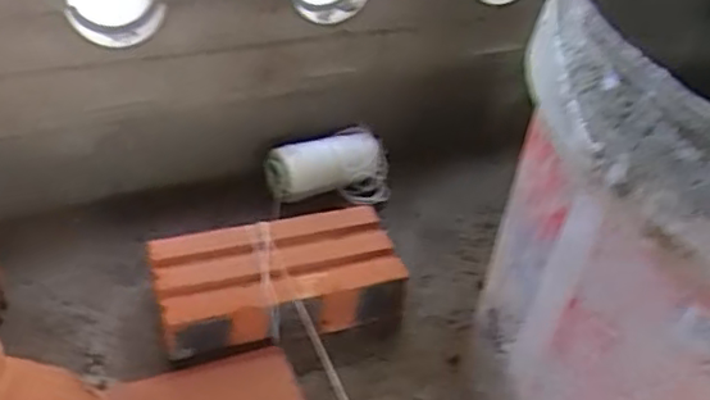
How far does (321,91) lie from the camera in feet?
2.481

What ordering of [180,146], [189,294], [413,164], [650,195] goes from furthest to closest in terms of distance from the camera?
[413,164]
[180,146]
[189,294]
[650,195]

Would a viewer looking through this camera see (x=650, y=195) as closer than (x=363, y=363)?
Yes

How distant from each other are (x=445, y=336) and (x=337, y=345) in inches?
3.90

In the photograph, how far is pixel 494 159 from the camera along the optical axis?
841 millimetres

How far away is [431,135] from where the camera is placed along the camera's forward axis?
0.827 meters

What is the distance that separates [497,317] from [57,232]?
1.369 ft

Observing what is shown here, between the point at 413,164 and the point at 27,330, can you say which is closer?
the point at 27,330

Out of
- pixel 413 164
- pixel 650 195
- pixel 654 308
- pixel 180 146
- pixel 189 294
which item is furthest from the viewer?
pixel 413 164

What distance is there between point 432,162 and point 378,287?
0.270 metres

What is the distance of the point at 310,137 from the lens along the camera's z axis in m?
0.744

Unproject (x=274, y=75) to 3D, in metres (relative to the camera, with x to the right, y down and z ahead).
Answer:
(-0.078, -0.122, 0.721)

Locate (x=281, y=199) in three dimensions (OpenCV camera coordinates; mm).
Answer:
(-74, -1, 742)

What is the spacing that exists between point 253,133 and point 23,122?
0.209 meters

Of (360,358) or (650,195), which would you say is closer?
(650,195)

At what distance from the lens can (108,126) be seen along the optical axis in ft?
2.205

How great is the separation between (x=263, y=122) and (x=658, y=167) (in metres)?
0.477

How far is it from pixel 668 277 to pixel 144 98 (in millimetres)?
483

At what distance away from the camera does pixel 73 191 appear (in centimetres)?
69.4

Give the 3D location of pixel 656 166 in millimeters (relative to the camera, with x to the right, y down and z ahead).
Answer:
(132, -15, 324)

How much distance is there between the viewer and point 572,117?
352 millimetres

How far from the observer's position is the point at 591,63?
0.356 metres

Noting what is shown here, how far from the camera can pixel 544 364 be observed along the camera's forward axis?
0.463 metres
